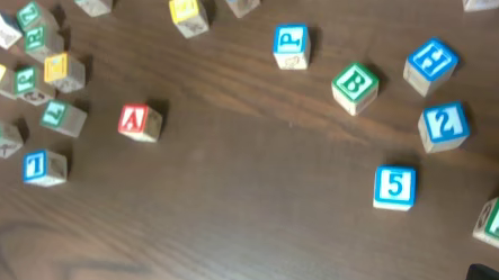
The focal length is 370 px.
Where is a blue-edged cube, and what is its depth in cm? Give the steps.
Location: (395, 179)
Edge pixels: (393, 210), (396, 166)
Apparent size = √((396 − 393)² + (210 − 166)²) = 44 px
Physical size ≈ 3.5 cm
Depth = focal length × physical size ÷ apparent size = 370 × 3.5 ÷ 44 = 29.4 cm
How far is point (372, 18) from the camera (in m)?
0.358
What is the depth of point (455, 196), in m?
0.304
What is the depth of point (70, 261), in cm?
38.5
